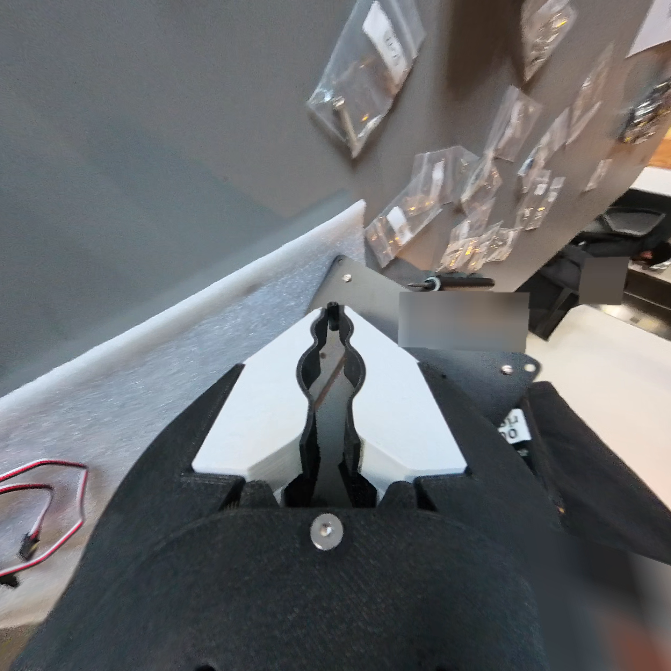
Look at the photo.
Q1. Between point column 291, row 439 and point column 103, row 159, which is further from where the shot was taken? Tell me briefly.
A1. Point column 103, row 159 is the more distant one.

Q2. The grey tabletop located at column 145, row 127 vs point column 292, row 568: how much deeper into the scene is the first (m)? Tell me briefly.
A2. I'd say 0.048 meters.

Q3. For this image, is point column 473, row 126 less than 0.1 meters away from the camera?
A3. no

Q4. How far away from the viewer does point column 315, row 44 sit (m)? Tell me briefly.
A4. 0.111 meters, roughly.

Q5. From the camera's point of view, is point column 283, row 86 or point column 134, row 378 farther away? Tell me briefly.
A5. It would be point column 134, row 378.

